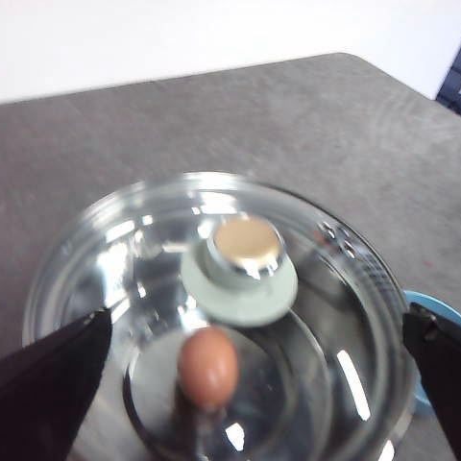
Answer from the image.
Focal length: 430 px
[request] How far is the reddish-brown egg at (x=207, y=365) laterally from where the fingertips are?
[reply] 36 mm to the left.
[request] Given the wrist camera frame, should the end effector be moved up or down to point directly at the reddish-brown egg at (x=207, y=365)?
[reply] Down.
[request] How far does the hand have to reach forward to get level with the reddish-brown egg at (x=207, y=365)?
[reply] Roughly 138 mm.
